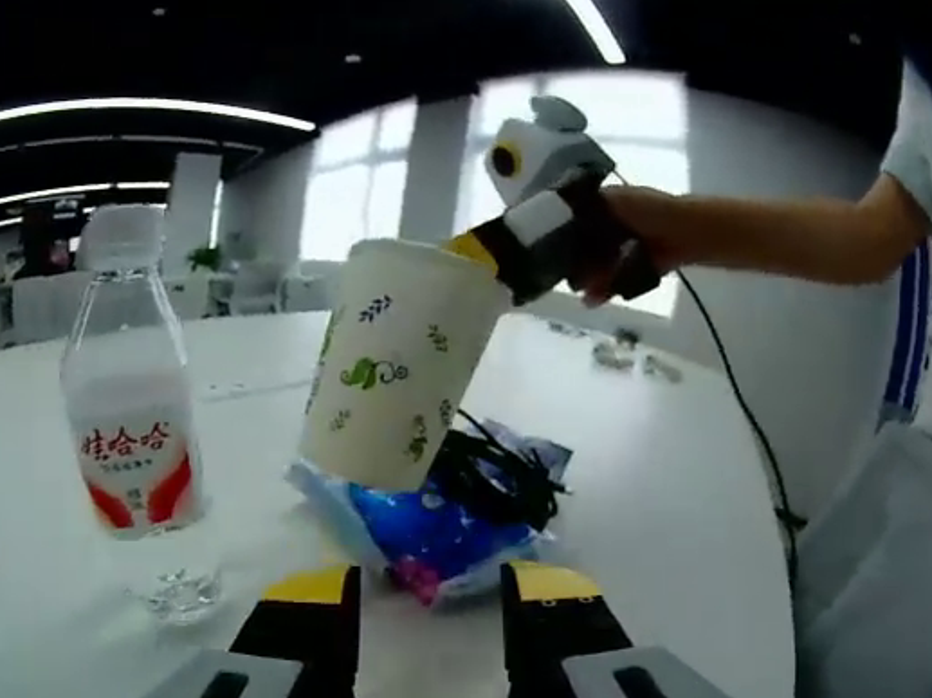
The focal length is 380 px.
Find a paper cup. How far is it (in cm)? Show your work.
Location: (419, 311)
Edge pixels: (361, 484), (439, 249)
Size in pixels = √((439 - 361)² + (484 - 249)²) = 248 px
Actual size ≈ 8.5 cm
Distance = focal length · actual size / size in pixels = 380 · 8.5 / 248 = 13.0 cm
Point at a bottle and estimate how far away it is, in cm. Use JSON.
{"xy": [125, 361], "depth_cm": 9.5}
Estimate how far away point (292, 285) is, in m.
3.112
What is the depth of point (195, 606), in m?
0.137
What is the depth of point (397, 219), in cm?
312.7
